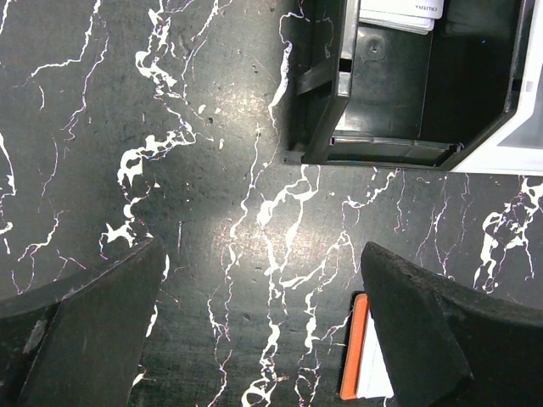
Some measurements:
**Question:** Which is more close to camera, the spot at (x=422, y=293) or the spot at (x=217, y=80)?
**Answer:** The spot at (x=422, y=293).

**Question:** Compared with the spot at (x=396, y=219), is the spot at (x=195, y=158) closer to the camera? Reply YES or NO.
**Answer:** YES

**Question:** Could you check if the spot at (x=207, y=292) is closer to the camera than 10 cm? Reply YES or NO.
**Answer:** NO

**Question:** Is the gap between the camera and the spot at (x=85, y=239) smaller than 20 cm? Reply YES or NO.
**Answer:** NO

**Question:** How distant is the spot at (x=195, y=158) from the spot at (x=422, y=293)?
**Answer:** Approximately 19.2 cm.

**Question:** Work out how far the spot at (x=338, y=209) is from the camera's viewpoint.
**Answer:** Close to 27.7 cm.

